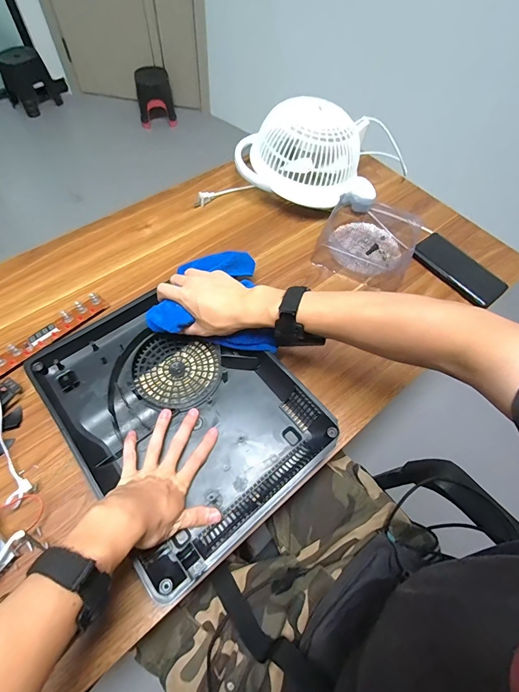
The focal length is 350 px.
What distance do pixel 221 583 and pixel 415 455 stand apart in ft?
1.263

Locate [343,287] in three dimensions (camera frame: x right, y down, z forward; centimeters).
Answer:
(15.2, -10.7, 63.5)

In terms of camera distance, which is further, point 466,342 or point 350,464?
point 350,464

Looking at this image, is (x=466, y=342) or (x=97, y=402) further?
(x=97, y=402)

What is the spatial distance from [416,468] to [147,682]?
0.525 m

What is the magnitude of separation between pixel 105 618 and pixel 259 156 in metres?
0.776

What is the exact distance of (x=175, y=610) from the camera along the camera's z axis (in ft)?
1.775

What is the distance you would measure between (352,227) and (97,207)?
196.3cm

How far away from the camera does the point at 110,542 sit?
30.1cm

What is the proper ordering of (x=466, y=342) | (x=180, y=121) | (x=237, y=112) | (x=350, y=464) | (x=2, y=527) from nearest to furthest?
(x=466, y=342)
(x=2, y=527)
(x=350, y=464)
(x=237, y=112)
(x=180, y=121)

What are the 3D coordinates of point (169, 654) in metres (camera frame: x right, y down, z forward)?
(-0.130, 0.444, 0.516)

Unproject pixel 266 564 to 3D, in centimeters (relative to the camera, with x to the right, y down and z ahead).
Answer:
(1.1, 35.5, 58.0)

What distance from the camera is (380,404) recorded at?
0.522 m

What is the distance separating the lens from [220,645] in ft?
1.676

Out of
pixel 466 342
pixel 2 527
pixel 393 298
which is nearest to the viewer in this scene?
pixel 466 342

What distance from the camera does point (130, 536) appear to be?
0.315 metres

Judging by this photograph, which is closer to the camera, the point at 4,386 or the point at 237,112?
the point at 4,386

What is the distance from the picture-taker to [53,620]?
240mm

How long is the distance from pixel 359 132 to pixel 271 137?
176 mm

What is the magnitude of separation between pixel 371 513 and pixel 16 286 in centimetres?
70.7

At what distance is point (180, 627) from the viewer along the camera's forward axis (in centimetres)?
52.7

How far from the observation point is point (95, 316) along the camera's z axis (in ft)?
1.840

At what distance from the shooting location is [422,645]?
0.241 m
